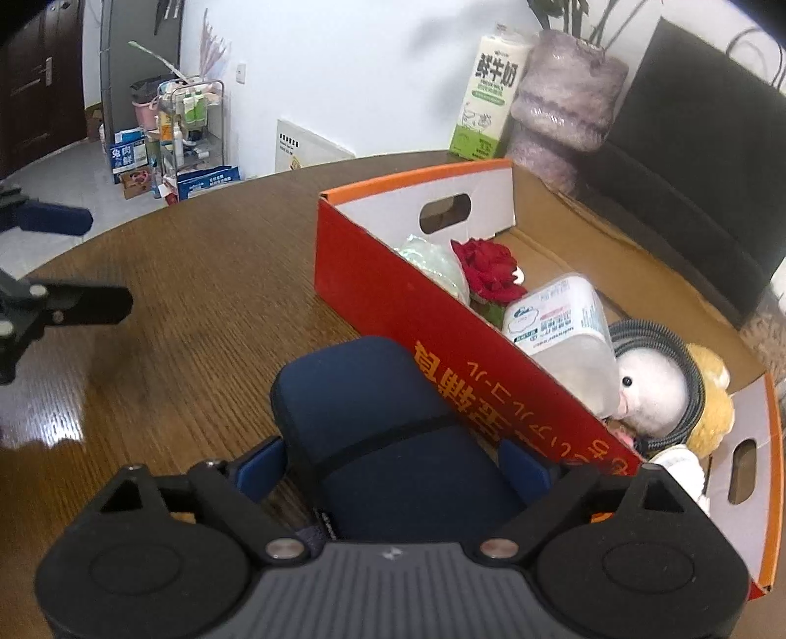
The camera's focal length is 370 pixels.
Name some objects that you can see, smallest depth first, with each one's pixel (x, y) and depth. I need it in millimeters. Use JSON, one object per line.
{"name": "red cardboard box", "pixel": [499, 390], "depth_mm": 156}
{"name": "clear plastic bottle", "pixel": [561, 325], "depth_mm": 170}
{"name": "plush toy", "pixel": [654, 396], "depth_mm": 184}
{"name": "coiled gray cable", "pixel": [626, 335], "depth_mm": 200}
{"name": "red rose flower", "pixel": [489, 267], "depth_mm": 221}
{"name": "green white milk carton", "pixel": [500, 63], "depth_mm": 376}
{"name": "metal storage cart", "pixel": [190, 132], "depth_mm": 1225}
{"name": "blue cardboard box", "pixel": [195, 181], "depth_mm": 1252}
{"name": "pink bucket", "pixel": [145, 113], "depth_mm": 1408}

